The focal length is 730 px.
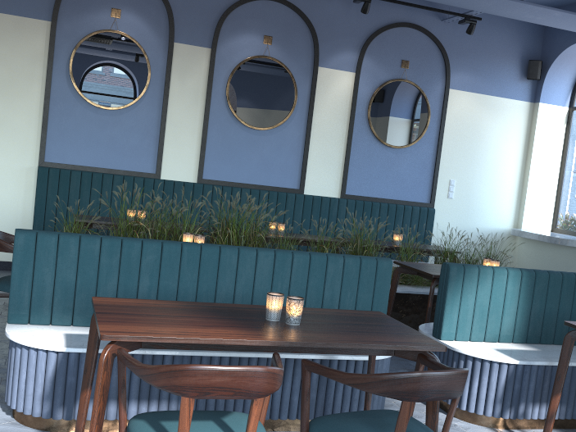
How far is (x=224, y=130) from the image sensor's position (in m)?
8.42

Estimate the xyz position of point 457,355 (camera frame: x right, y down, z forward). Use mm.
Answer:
(1062, 872, 4515)

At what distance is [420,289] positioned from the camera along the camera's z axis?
21.8ft

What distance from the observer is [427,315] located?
18.3ft

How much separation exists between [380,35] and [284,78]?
1345 millimetres

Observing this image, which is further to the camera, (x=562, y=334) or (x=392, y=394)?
(x=562, y=334)

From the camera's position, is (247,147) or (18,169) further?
(247,147)

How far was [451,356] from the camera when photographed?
4567mm

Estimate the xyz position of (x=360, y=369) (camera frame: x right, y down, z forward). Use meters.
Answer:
(0.41, 0.86, 4.04)

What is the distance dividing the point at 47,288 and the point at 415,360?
200cm

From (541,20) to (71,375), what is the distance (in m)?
6.58

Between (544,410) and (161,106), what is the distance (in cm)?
537

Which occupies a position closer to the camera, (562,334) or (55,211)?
(562,334)

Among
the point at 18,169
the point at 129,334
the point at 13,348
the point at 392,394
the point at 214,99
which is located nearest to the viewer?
the point at 392,394

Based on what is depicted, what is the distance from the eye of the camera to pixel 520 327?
15.8 feet

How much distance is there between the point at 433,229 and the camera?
9275 millimetres

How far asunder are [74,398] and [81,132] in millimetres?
4861

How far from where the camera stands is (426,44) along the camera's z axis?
357 inches

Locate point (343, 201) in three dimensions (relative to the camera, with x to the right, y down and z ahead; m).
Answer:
(0.68, -0.18, 8.86)

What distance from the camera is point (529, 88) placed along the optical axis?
958 cm

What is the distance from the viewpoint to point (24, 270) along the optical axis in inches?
151

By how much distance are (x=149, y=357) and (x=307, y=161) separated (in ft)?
17.5

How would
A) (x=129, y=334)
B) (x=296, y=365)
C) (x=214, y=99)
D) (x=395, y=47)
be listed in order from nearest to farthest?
(x=129, y=334), (x=296, y=365), (x=214, y=99), (x=395, y=47)
